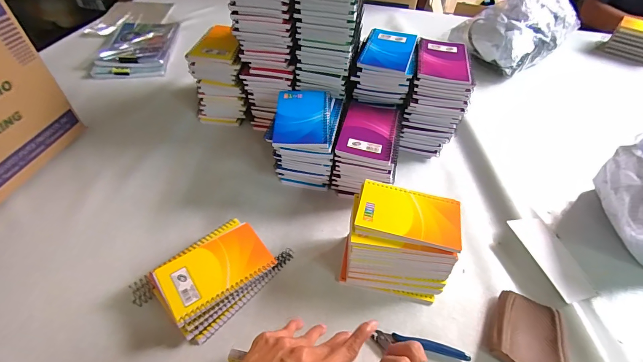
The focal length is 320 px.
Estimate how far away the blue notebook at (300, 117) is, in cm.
50.5
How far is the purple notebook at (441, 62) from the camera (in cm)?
54.7
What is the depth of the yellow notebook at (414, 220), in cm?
41.8
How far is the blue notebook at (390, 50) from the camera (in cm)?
56.0
